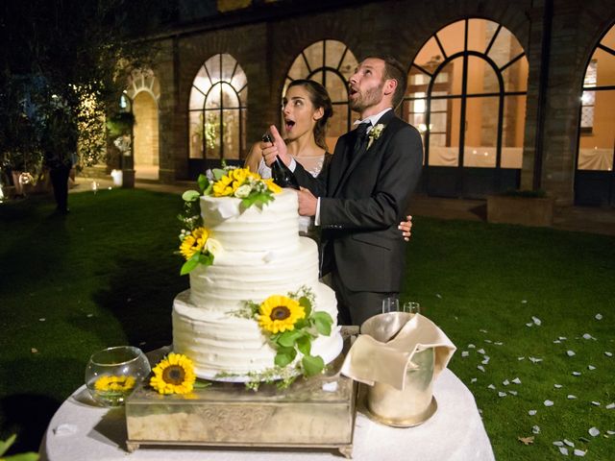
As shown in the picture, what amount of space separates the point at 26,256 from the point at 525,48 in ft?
39.0

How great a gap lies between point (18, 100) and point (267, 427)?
603cm

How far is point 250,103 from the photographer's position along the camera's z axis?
1927 cm

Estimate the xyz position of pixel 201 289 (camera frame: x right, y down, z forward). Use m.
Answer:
(-0.39, 0.22, 2.12)

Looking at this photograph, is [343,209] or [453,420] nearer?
[453,420]

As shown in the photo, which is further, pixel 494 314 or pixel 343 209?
pixel 494 314

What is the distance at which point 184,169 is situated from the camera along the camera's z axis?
22.1 m

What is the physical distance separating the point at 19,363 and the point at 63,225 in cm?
785

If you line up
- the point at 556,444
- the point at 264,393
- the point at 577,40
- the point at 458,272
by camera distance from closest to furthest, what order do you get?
1. the point at 264,393
2. the point at 556,444
3. the point at 458,272
4. the point at 577,40

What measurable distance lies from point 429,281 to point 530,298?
4.34 feet

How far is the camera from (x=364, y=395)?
7.43ft

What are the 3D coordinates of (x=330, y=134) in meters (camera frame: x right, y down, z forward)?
(0.73, -3.08, 18.75)

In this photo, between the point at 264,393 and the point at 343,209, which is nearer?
the point at 264,393

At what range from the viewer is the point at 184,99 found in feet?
71.3

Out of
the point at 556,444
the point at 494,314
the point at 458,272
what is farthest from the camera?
the point at 458,272

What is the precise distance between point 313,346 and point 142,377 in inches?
28.7

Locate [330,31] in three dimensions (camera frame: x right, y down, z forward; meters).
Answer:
(0.66, -5.85, 17.06)

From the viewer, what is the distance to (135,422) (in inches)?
74.7

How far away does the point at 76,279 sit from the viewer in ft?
26.8

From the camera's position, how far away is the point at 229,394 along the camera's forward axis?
193 centimetres

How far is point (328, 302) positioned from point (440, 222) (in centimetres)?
1051

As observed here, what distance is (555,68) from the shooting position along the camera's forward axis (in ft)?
44.3

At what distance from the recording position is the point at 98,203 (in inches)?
632
